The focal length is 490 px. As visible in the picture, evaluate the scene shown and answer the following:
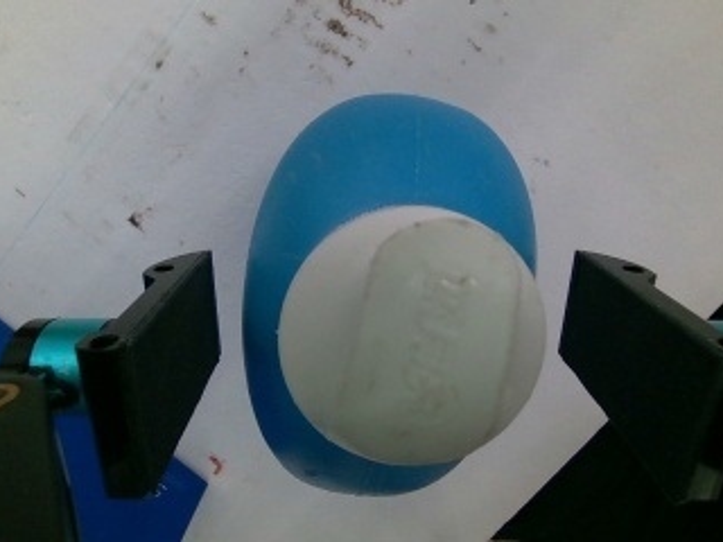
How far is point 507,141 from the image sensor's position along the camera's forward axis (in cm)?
24.4

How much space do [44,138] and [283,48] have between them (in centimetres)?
12.6

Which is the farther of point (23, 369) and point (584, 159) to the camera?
point (584, 159)

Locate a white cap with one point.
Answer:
[412, 337]

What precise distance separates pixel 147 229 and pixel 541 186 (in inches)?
7.83

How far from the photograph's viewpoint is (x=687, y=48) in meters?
0.239

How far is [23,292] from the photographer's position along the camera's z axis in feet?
0.807

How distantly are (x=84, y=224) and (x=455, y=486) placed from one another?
24.0cm

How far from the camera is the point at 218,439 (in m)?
0.262

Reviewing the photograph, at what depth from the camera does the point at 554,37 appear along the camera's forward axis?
0.236m

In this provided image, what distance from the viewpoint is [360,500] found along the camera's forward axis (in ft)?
0.888

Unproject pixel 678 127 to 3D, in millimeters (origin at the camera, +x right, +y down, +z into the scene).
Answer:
(157, -71, 245)

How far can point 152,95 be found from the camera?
0.768 feet

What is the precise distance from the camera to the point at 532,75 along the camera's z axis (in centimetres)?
23.9

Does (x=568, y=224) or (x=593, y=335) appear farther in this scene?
(x=568, y=224)

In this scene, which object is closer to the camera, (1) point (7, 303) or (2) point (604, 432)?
(1) point (7, 303)

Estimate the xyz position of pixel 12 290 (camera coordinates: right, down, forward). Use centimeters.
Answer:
(-18.0, 1.0, 24.6)

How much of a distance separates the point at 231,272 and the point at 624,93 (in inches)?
8.41
